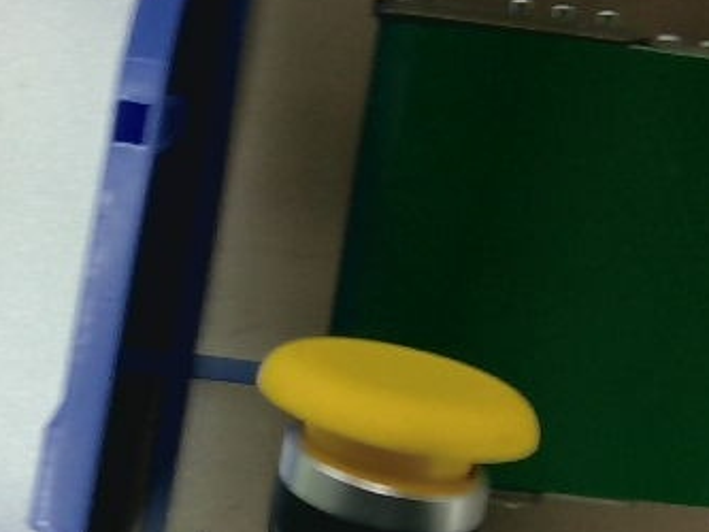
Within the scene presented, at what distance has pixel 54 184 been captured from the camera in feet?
1.13

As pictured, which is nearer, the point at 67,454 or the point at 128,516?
the point at 67,454

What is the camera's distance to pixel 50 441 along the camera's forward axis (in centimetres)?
25.1

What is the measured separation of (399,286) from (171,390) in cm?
11.9

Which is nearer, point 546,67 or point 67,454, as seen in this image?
point 67,454

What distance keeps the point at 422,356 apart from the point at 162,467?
26.3cm

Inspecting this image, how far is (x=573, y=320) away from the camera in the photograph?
1.105 feet

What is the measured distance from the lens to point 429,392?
14.7 centimetres

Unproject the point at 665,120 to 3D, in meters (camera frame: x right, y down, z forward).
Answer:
(0.100, -0.047, 0.328)

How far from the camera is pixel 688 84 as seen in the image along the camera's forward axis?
326mm

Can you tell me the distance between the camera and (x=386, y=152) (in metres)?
0.32

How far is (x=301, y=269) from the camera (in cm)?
39.2

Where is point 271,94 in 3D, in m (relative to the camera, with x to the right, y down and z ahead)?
(-0.032, -0.066, 0.378)

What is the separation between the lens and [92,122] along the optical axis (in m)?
0.34

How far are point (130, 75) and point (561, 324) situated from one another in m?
0.17

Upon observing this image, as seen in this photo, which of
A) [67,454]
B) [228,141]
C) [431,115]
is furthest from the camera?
[228,141]

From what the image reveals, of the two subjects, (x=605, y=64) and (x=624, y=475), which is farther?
(x=624, y=475)

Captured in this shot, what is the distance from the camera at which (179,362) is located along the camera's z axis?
0.39 metres

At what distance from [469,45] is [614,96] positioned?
0.05 metres

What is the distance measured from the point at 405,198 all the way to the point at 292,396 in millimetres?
183

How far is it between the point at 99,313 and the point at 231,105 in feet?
0.50

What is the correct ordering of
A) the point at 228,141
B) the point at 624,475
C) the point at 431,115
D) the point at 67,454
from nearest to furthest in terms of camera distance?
the point at 67,454 < the point at 431,115 < the point at 624,475 < the point at 228,141

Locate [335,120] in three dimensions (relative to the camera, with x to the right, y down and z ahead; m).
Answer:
(-0.008, -0.057, 0.383)
